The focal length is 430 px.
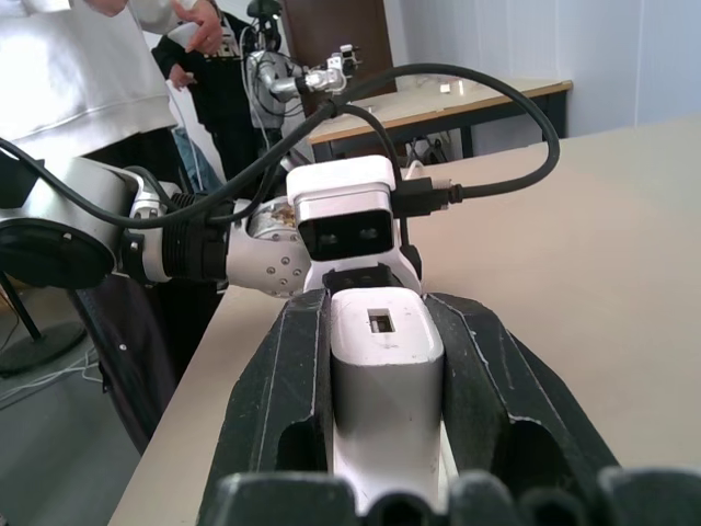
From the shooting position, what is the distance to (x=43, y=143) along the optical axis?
0.735 metres

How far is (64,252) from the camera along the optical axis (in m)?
0.244

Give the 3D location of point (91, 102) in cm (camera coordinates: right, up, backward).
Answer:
(-45.3, 28.6, -76.5)

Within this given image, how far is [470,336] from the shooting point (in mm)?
72

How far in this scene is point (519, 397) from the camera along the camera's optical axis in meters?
0.061

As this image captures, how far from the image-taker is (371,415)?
0.082 meters

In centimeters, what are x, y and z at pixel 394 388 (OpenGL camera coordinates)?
(0.9, -2.3, -7.9)

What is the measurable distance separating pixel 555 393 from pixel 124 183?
0.928 ft

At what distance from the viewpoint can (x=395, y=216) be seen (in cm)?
21.3

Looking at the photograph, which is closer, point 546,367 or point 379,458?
point 546,367

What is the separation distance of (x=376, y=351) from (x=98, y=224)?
23.2 cm

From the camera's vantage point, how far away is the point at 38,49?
2.310 ft

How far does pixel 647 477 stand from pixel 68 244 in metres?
0.274

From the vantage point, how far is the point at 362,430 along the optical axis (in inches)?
3.29

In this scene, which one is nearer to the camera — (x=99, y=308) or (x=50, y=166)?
(x=50, y=166)

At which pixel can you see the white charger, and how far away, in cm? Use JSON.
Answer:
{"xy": [385, 378], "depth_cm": 7.8}
